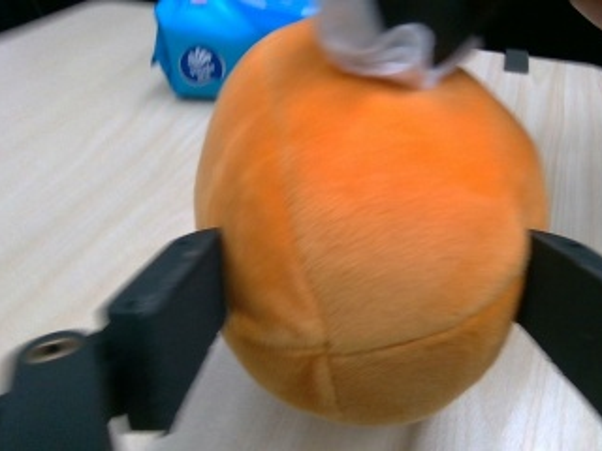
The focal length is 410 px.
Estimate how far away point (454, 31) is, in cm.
9.2
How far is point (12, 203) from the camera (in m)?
0.24
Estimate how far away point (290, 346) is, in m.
0.07
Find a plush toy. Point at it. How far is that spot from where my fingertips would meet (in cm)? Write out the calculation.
Where the fingertips would meet: at (369, 252), depth: about 11.4 cm
Plush toy: at (371, 186), depth: about 7.3 cm
Ahead = object depth - fingertip depth = 7.3 - 11.4 = -4.1 cm
Right of the fingertips: about -0.3 cm
Down from the fingertips: about -1.4 cm
Total distance = sqrt(ahead^2 + right^2 + down^2) = sqrt((-4.1)^2 + (-0.3)^2 + (-1.4)^2) = 4.3 cm
